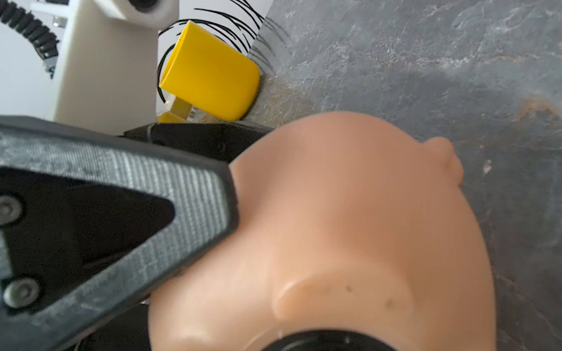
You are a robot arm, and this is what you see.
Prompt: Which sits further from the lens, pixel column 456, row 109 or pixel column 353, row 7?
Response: Pixel column 353, row 7.

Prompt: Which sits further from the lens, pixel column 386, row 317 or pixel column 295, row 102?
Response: Pixel column 295, row 102.

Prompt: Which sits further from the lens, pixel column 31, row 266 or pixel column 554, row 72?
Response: Pixel column 554, row 72.

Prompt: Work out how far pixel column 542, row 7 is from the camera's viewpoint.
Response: Around 14.3 centimetres.

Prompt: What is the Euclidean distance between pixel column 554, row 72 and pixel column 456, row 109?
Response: Around 4.5 centimetres.

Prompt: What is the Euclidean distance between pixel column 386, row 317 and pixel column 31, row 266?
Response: Around 9.4 centimetres.

